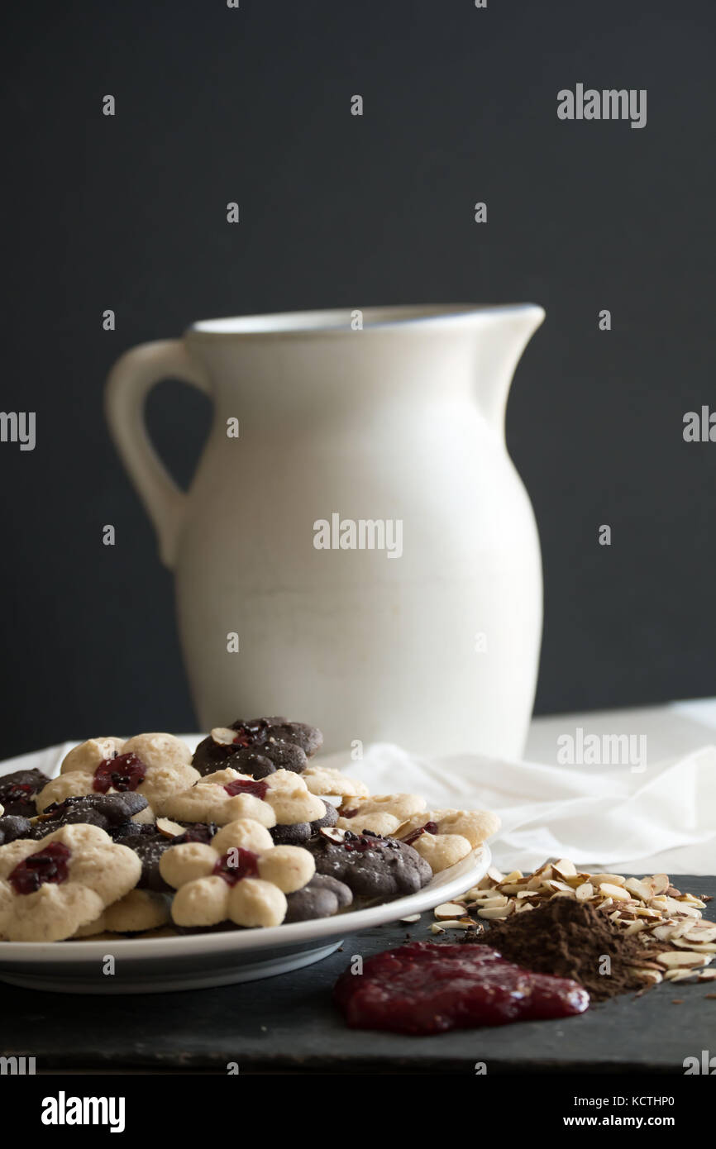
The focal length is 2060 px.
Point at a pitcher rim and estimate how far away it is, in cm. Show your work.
Position in the image: (347, 314)
Opposite edges: (185, 331), (544, 310)
Size in pixels = sqrt((544 - 185)^2 + (331 - 310)^2) = 360 px
Physical size: about 16.1 cm
Depth = focal length * physical size / size in pixels = 2060 * 16.1 / 360 = 92.1 cm
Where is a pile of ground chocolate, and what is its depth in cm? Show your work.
Position in the image: (570, 946)
Opposite edges: (467, 934), (648, 964)
Size in pixels = sqrt((648 - 467)^2 + (964 - 934)^2) = 183 px
Physical size: about 5.5 cm
Depth = focal length * physical size / size in pixels = 2060 * 5.5 / 183 = 61.9 cm
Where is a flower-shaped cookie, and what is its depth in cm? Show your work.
Position in the image: (124, 769)
Opposite edges: (38, 794), (190, 762)
Size in pixels = sqrt((190 - 38)^2 + (794 - 762)^2) = 155 px
Physical size: about 4.9 cm
Depth = focal length * physical size / size in pixels = 2060 * 4.9 / 155 = 65.1 cm
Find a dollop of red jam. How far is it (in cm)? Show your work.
Position in the image: (451, 989)
Opposite edges: (333, 992), (586, 992)
Size in pixels = 586 - 333 = 253 px
Physical size: about 7.1 cm
Depth = focal length * physical size / size in pixels = 2060 * 7.1 / 253 = 57.8 cm
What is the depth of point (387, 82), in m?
1.161
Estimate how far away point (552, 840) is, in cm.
75.6
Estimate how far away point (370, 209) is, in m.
1.174
